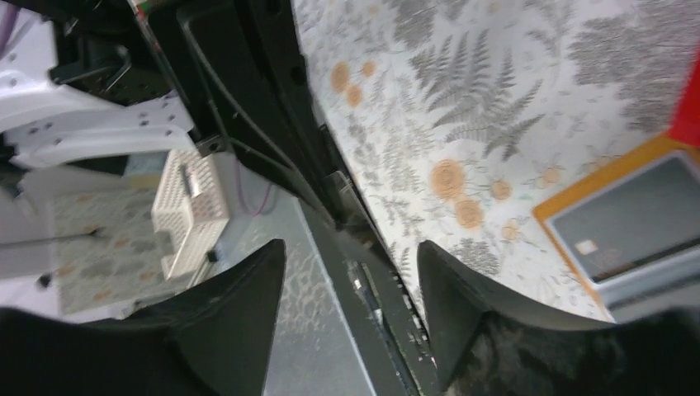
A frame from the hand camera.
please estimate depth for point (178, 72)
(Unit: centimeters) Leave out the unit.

16.1

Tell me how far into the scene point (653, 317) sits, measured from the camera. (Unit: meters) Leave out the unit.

0.036

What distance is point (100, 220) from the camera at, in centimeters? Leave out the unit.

208.1

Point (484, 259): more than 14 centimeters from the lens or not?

yes

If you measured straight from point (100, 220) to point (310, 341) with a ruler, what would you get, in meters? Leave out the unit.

2.084

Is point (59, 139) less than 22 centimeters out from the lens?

no

